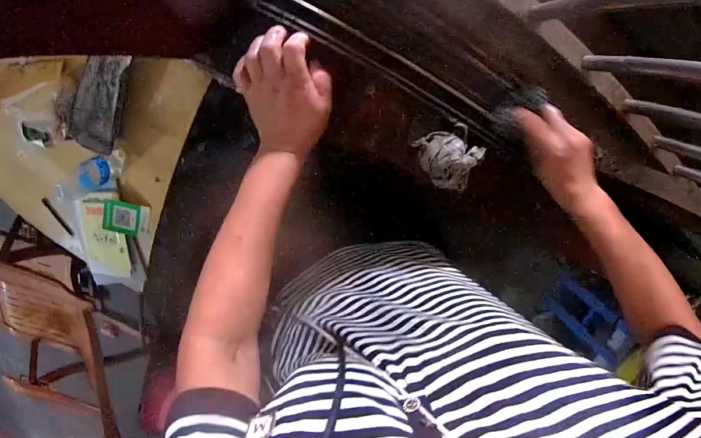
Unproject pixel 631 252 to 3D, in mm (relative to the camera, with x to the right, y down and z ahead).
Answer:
(297, 41, 298)

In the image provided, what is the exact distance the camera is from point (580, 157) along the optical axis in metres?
0.339

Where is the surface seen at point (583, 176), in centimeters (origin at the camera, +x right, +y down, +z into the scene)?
(25.8, -4.6, 33.9)

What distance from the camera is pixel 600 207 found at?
1.080 ft

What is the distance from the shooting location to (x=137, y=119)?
2.234 feet

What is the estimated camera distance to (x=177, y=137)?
67.7cm

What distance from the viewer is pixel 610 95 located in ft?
1.289

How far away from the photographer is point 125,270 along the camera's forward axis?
0.756 m

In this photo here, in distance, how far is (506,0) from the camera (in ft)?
1.122

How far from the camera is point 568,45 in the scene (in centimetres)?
36.7

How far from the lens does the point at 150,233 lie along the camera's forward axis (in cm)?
74.5
